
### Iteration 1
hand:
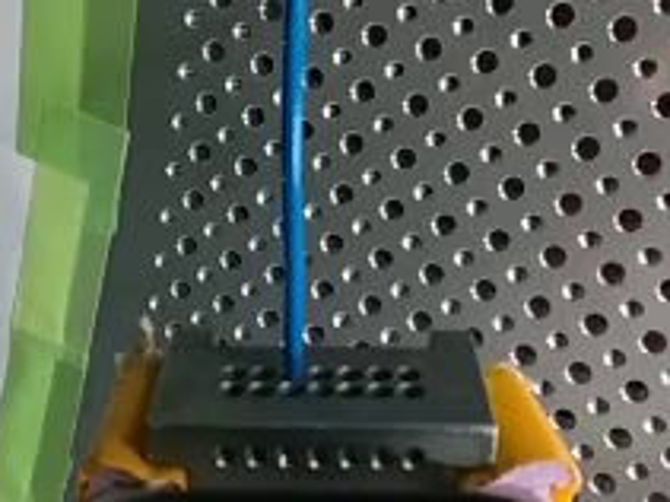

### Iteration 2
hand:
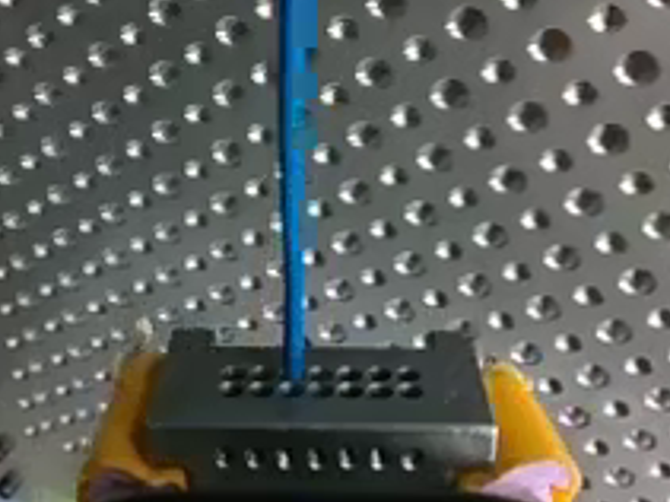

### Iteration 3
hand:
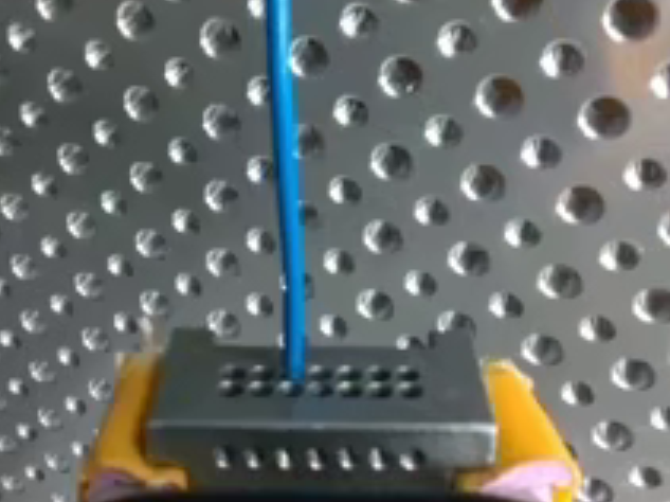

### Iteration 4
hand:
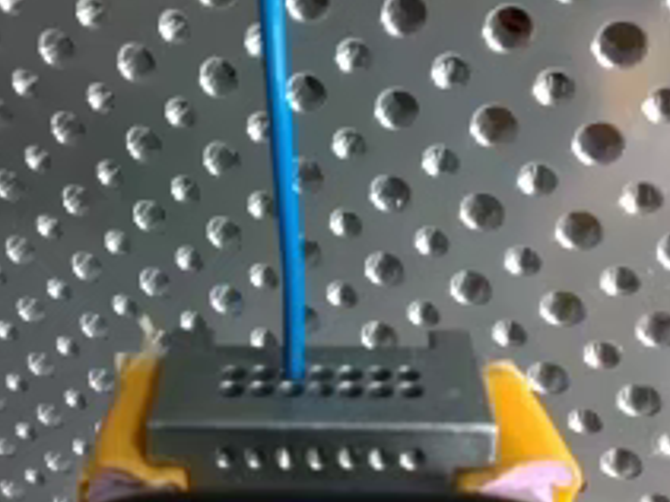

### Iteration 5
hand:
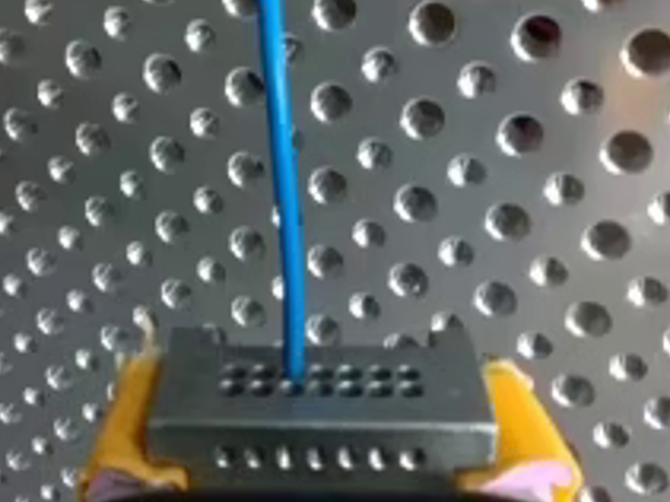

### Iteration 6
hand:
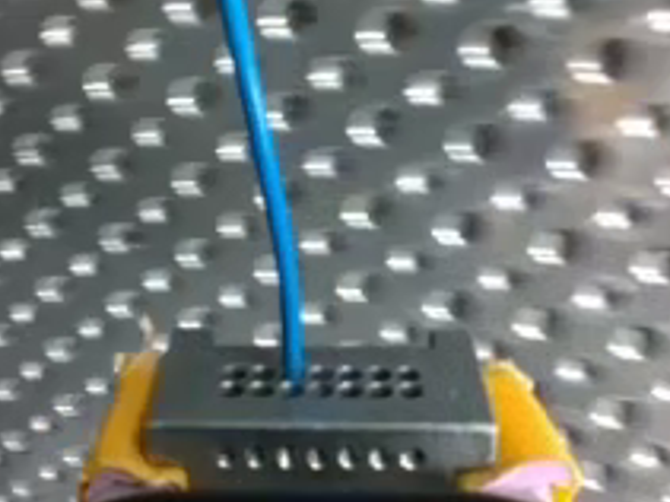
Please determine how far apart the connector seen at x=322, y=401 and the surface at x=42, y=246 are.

Around 14.3 centimetres

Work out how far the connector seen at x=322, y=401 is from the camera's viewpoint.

Around 11.5 centimetres

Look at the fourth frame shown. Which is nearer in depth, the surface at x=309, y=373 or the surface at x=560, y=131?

The surface at x=309, y=373

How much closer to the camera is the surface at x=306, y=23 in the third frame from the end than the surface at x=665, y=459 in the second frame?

10.4 centimetres

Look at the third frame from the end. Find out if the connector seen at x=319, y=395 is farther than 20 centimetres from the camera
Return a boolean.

False

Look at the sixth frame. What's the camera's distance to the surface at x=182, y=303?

Around 23.4 centimetres

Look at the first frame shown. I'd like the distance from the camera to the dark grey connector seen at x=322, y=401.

Around 11.4 centimetres

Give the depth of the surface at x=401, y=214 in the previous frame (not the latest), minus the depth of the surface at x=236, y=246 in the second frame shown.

-9.4 centimetres

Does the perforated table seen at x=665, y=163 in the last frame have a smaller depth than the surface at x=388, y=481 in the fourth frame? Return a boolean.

False

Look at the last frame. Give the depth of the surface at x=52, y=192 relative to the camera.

Around 22.7 centimetres

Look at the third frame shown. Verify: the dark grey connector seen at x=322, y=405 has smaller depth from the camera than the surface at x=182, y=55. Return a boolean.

True

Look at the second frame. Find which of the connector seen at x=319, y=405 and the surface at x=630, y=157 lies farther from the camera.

The surface at x=630, y=157

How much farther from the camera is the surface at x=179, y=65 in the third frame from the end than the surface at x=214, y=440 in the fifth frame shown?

9.7 centimetres

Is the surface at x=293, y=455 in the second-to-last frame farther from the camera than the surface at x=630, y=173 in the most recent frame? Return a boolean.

False

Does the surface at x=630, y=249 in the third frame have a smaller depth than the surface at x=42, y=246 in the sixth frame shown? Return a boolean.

True

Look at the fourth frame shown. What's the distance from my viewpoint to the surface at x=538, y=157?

Around 19.3 centimetres

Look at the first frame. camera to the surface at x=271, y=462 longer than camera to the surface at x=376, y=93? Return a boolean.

False

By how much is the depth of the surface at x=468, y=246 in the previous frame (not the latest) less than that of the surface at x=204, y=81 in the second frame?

5.3 centimetres

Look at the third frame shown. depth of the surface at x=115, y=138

Around 23.1 centimetres

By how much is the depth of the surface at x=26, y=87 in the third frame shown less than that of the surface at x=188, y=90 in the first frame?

13.7 centimetres

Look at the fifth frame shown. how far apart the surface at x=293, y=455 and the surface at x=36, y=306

Around 17.1 centimetres

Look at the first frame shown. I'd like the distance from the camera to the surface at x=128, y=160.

Around 38.3 centimetres

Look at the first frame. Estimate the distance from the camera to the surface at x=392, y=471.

Around 11.2 centimetres

